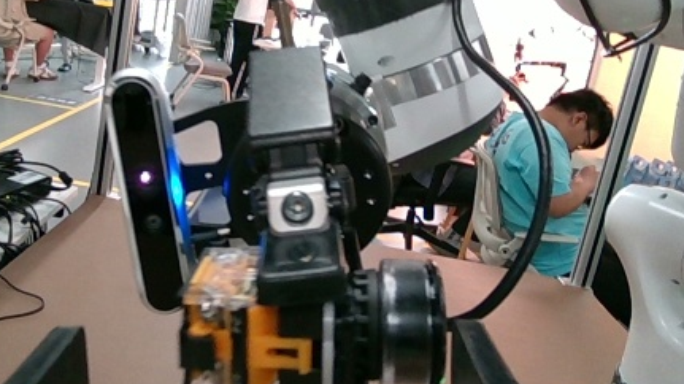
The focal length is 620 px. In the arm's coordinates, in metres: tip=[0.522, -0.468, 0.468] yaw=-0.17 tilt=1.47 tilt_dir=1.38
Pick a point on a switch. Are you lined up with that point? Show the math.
Switch: pixel (273, 341)
Going straight down, the gripper lands at: (272, 334)
Gap right in the picture ≈ 0.000 m
Gap up in the picture ≈ -0.006 m
Picture right, in the arm's axes = (cos(yaw), sin(yaw)) = (cos(-0.17), sin(-0.17)) = (0.986, -0.169)
Picture up, in the arm's axes = (-sin(yaw), cos(yaw)) = (0.169, 0.986)
Move = gap right × picture right + gap up × picture up = 0.000 × (0.986, -0.169) + (-0.006) × (0.169, 0.986) = (-0.001, -0.006) m
New position = tip + move = (0.522, -0.468) + (-0.001, -0.006) = (0.521, -0.474) m
Length of the move = √((-0.001)² + (-0.006)²) = 0.006 m
Lined up (within 0.02 m)? 0.006 < 0.02, so yes
